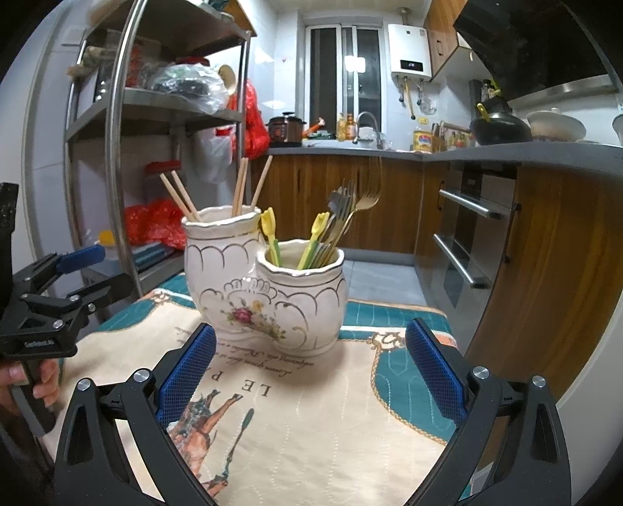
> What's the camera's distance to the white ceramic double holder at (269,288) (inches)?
8 in or so.
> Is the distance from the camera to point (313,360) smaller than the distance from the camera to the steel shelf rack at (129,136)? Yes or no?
Yes
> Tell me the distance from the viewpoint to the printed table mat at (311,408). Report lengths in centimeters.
I'd say 17 cm.
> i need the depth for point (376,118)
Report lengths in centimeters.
Around 187 cm.
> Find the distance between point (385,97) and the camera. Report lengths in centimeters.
Point (385,97) sits about 168 cm away.
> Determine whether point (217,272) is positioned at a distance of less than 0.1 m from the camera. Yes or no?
No
